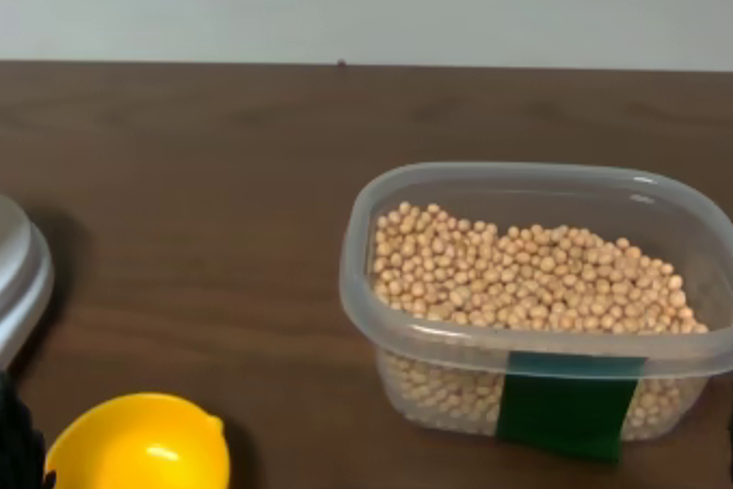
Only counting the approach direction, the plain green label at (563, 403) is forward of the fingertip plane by 124 millimetres.
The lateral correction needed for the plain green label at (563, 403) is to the right.
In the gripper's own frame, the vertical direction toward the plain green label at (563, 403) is down.
